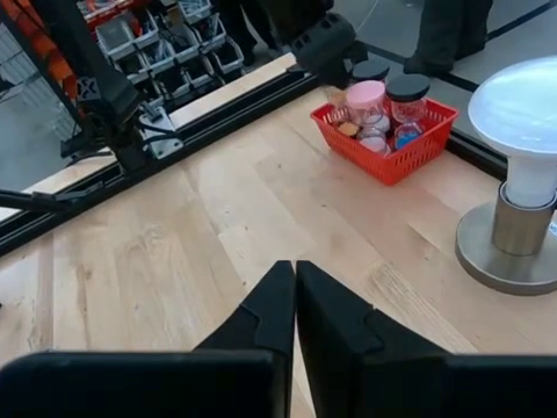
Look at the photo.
Please tell me the depth of the spot at (41, 166) as seen from the camera.
(a) 2506 millimeters
(b) 550 millimeters
(c) 1174 millimeters
(d) 5350 millimeters
-> (a) 2506 millimeters
What's the straight distance from the spot at (419, 261) over to the spot at (41, 166)?
(a) 2797 millimeters
(b) 6138 millimeters
-> (a) 2797 millimeters
Estimate the camera's range to the spot at (419, 341).
(a) 63 millimeters
(b) 41 millimeters
-> (a) 63 millimeters
